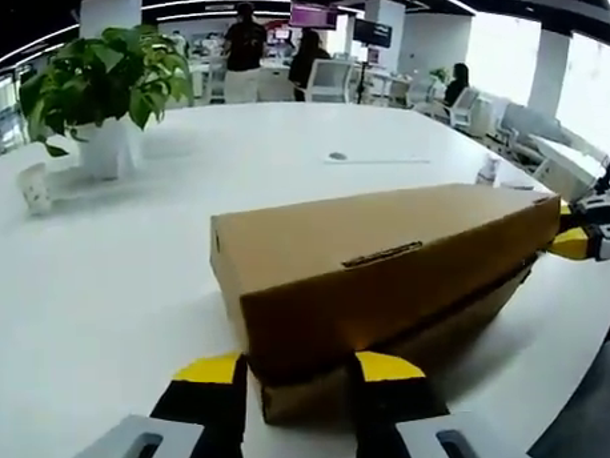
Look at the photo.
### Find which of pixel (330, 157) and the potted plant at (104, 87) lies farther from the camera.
Pixel (330, 157)

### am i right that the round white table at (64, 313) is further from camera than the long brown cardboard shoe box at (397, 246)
Yep

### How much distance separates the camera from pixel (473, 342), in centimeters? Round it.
Approx. 24 centimeters

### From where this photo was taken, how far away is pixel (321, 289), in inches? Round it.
Approx. 4 inches

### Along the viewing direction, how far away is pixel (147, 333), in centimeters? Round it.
Approx. 22 centimeters

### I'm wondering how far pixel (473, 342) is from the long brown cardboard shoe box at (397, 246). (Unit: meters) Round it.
Approx. 0.22 meters

